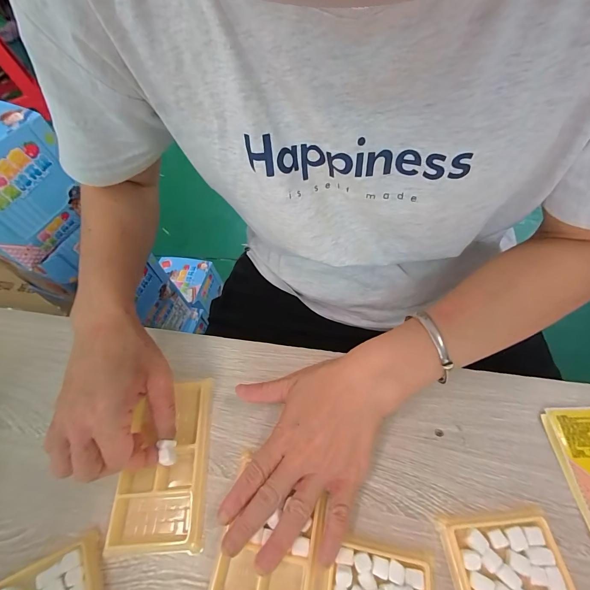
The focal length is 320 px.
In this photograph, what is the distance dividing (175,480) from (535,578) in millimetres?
277

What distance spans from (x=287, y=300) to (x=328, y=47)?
0.330 meters

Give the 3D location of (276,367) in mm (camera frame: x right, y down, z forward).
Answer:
(-19, 74, 323)

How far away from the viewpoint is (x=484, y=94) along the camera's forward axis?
16.7cm

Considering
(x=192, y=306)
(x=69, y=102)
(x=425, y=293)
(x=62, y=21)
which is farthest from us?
(x=192, y=306)

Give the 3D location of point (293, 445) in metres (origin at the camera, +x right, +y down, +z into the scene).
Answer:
(-0.001, 0.119, 0.250)

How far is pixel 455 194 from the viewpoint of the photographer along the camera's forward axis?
209 mm

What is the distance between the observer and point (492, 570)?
0.725ft

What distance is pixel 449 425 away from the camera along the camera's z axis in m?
0.278

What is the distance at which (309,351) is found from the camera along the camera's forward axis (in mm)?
328

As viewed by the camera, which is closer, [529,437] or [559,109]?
[559,109]

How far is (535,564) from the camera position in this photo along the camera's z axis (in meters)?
0.219

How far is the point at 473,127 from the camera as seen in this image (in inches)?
7.01

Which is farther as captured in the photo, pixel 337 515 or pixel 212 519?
pixel 212 519

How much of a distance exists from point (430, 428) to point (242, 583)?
19.1 centimetres

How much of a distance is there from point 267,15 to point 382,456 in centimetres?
31.4

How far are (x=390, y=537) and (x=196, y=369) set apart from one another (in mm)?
225

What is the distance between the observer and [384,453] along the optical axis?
272 millimetres

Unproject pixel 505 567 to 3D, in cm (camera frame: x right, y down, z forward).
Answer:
(14.6, 19.0, 22.0)

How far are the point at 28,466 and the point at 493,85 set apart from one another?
46.7 centimetres

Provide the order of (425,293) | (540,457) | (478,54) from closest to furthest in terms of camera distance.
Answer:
(478,54)
(540,457)
(425,293)

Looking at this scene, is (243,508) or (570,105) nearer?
(570,105)

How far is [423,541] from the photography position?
0.238 metres
